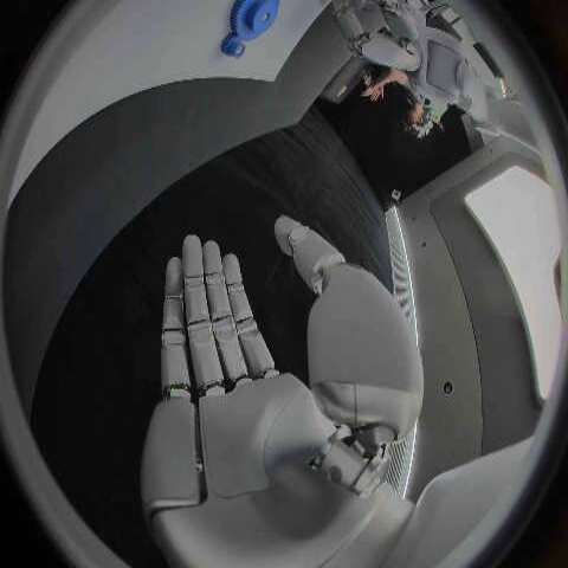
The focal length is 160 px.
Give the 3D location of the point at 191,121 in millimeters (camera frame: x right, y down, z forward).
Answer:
(-120, -177, 155)

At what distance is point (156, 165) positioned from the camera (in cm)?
15.7

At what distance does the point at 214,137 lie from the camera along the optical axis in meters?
0.23

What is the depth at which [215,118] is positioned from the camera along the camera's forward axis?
195 millimetres

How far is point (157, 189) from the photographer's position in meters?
0.20

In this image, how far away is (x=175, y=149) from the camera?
0.17 meters

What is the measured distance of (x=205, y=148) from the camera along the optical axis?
9.26 inches

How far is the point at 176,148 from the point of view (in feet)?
0.56

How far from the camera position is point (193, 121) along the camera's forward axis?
0.523 ft

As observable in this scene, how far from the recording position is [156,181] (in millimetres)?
180
